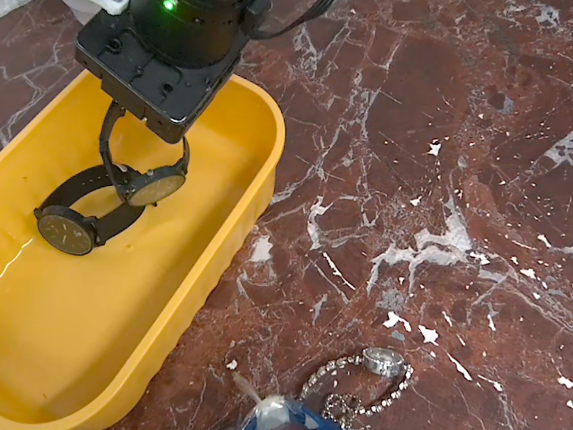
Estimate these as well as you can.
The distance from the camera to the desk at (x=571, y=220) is 370 mm.
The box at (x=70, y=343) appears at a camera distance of 333 mm.
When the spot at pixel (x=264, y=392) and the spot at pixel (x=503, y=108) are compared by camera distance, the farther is the spot at pixel (x=503, y=108).
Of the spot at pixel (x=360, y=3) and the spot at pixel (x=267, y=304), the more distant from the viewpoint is the spot at pixel (x=360, y=3).
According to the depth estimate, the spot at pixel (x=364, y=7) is 489 mm from the camera.
